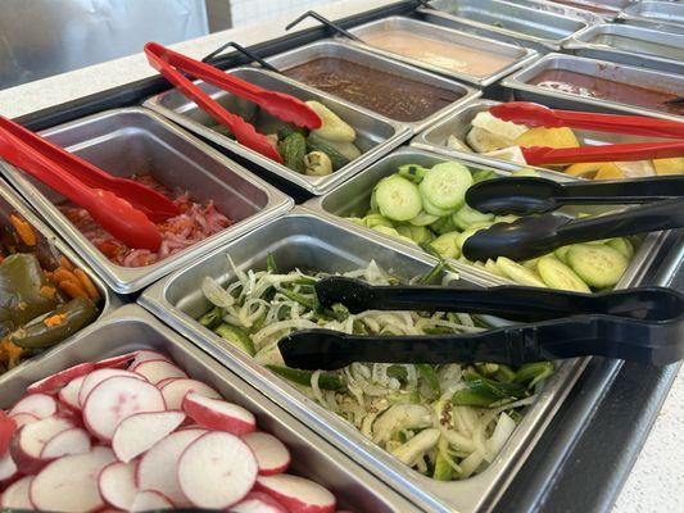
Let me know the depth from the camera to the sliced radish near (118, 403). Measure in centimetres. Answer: The range from the camera to the sliced radish near (118, 403) is 38.9cm.
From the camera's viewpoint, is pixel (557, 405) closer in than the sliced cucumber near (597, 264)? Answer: Yes
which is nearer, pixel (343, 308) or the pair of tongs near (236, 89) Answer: Of pixel (343, 308) and the pair of tongs near (236, 89), nearest the camera position is pixel (343, 308).
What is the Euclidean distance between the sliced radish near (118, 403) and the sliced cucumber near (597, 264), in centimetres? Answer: The distance of the sliced radish near (118, 403) from the sliced cucumber near (597, 264) is about 25.1cm.
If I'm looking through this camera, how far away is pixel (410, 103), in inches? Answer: The estimated depth of pixel (410, 103) from the camera is 25.7in.
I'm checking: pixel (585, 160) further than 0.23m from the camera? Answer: Yes
